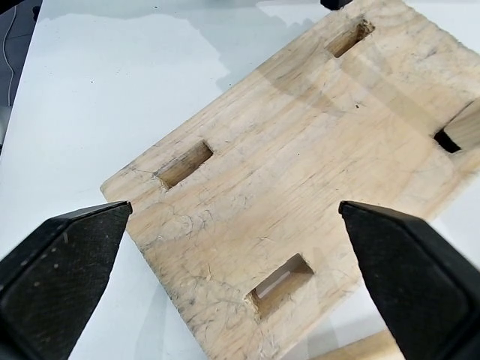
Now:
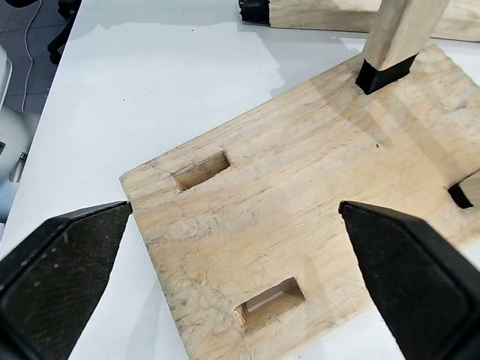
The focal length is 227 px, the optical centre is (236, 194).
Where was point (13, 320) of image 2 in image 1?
on the gripper
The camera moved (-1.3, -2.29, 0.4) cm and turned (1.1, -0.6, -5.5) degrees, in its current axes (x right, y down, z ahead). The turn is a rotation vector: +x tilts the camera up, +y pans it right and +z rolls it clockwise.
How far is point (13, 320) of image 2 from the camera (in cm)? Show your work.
In image 1: it moves with the camera, so can't triangulate
Depth by eye ≈ 5.5 cm
